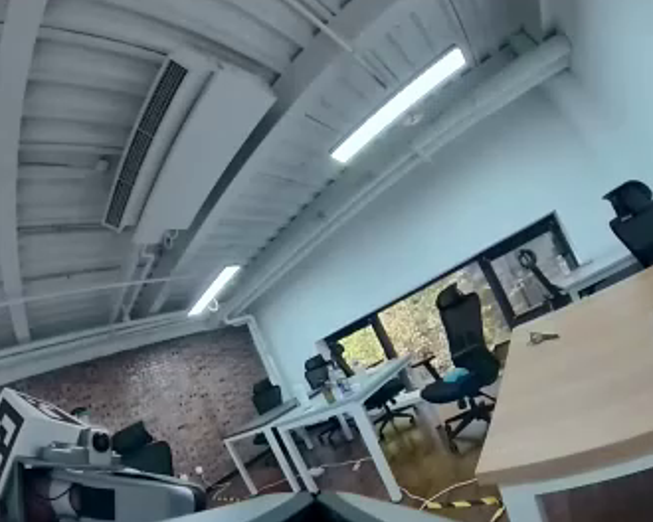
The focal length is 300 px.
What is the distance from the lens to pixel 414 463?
179.1 centimetres

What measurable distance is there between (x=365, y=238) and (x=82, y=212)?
3.04m

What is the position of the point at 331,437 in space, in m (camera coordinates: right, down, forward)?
(0.078, 2.254, 3.393)

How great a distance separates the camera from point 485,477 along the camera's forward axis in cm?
34.4

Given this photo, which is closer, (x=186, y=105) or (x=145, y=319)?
(x=186, y=105)

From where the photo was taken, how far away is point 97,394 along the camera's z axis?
291.7 cm

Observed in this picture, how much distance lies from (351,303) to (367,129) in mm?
2386

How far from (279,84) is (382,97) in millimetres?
1101

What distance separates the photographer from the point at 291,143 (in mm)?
2848

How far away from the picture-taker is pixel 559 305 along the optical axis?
2124mm

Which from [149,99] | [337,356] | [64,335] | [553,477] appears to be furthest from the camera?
[337,356]

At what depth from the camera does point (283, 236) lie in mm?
4141

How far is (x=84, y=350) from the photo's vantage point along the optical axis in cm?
301.5

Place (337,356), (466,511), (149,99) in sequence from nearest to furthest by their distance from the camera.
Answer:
(466,511) → (149,99) → (337,356)

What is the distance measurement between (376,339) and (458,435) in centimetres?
212.9

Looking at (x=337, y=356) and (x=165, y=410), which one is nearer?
(x=165, y=410)

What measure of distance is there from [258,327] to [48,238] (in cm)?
345.4

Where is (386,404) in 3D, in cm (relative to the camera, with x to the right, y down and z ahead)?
(68.3, 153.8, 298.3)

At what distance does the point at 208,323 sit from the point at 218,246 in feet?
4.69

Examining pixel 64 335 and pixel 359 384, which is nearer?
pixel 359 384

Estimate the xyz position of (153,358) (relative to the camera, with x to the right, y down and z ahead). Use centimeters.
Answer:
(-243.7, 125.4, 366.2)

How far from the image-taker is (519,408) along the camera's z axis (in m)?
0.48

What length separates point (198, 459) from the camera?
3.21 meters
